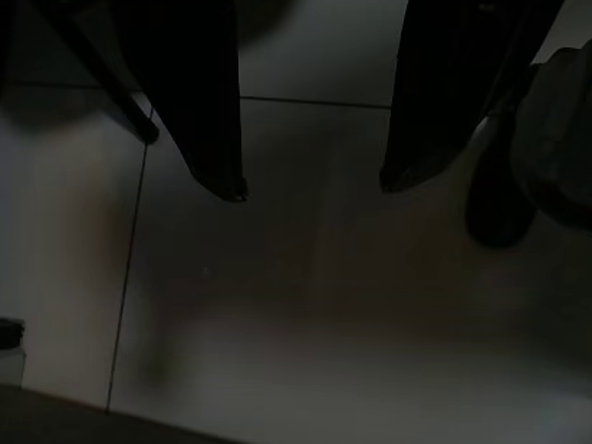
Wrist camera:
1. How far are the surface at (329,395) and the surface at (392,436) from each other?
approximately 79 mm
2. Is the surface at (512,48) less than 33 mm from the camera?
no
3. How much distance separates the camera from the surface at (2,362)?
approximately 662 mm
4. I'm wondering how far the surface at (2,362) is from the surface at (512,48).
approximately 729 mm
